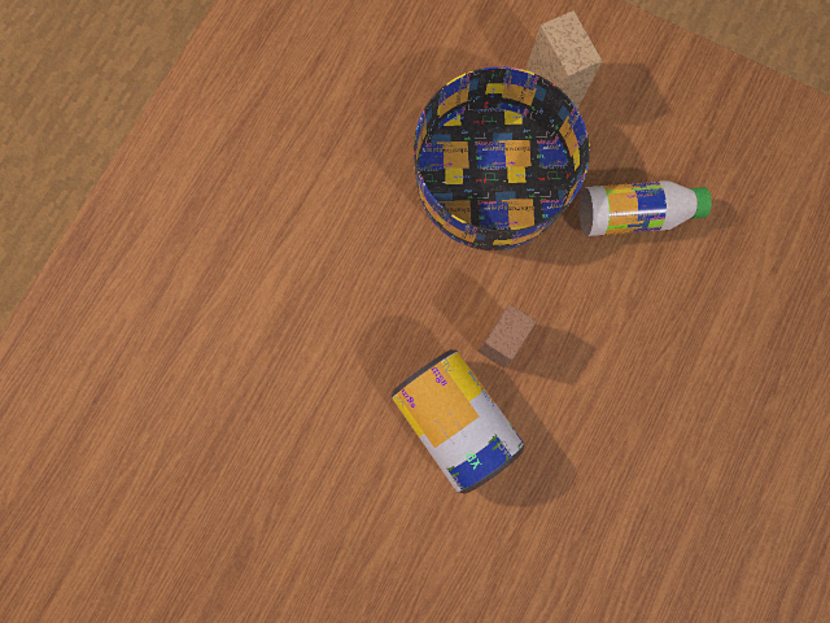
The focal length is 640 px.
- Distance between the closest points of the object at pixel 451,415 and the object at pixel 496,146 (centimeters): 10.7
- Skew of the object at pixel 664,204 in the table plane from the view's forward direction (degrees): 84
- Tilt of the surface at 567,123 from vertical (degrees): 2
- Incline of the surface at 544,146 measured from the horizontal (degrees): 0
